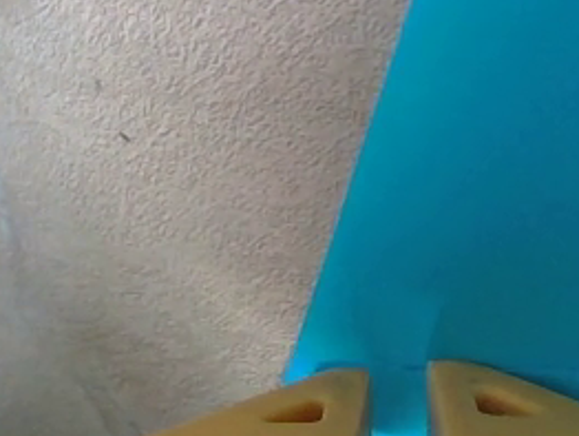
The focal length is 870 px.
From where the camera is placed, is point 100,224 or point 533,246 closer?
point 533,246

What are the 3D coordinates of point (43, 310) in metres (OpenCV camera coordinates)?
(-0.036, 0.013, 0.138)

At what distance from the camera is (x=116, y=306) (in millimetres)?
124

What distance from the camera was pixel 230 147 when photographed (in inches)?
3.63

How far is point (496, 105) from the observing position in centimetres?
6.5

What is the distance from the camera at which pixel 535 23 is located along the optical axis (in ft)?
0.194

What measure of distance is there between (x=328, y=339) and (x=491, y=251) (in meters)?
0.028

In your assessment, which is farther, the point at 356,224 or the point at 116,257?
the point at 116,257

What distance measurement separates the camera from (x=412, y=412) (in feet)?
0.302

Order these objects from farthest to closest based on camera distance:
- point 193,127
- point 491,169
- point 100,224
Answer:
point 100,224 > point 193,127 > point 491,169

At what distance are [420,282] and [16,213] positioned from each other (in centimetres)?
6.7

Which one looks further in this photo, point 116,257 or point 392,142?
point 116,257

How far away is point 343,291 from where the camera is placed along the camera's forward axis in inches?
3.54

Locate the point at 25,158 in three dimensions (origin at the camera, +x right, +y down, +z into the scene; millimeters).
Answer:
(-34, -8, 117)

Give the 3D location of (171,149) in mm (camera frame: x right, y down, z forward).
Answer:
(-13, -8, 98)

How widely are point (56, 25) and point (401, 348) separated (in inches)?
2.01

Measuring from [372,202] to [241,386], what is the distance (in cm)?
4.5

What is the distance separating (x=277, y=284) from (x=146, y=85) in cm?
2.6

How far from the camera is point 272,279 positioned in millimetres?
101

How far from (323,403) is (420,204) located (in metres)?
0.021

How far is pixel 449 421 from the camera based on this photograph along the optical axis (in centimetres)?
7.9

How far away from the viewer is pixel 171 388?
128 millimetres

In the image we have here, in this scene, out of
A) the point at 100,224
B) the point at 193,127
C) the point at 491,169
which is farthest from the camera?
the point at 100,224
